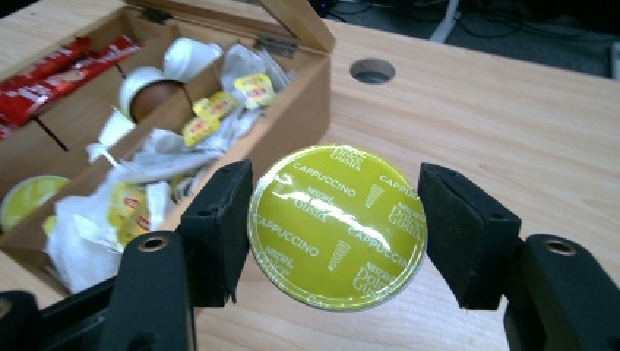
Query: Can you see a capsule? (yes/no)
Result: Yes
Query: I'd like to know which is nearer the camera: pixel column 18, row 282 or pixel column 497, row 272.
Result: Pixel column 497, row 272
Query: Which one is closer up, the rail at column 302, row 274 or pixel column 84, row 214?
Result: No rail visible
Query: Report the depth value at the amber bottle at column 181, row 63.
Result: Not found
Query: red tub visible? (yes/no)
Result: No
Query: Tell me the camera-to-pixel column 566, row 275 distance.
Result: Approximately 56mm
